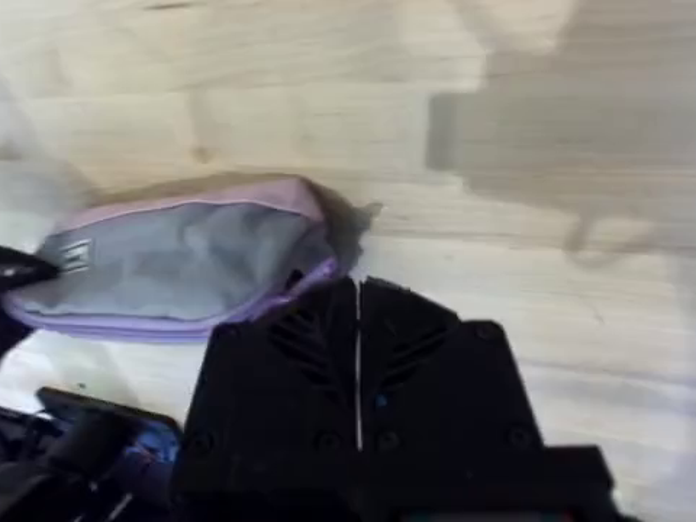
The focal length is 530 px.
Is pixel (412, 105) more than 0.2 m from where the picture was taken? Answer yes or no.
yes
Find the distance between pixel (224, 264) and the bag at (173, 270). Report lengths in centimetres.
approx 2.9 cm
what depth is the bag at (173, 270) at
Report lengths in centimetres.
The depth is 27.6 cm.
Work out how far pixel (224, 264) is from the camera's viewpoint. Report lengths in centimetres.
It's about 26.8 cm away.
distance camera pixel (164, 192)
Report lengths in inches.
Its depth is about 14.2 in.
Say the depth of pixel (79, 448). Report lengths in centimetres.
Estimated at 54.9 cm.
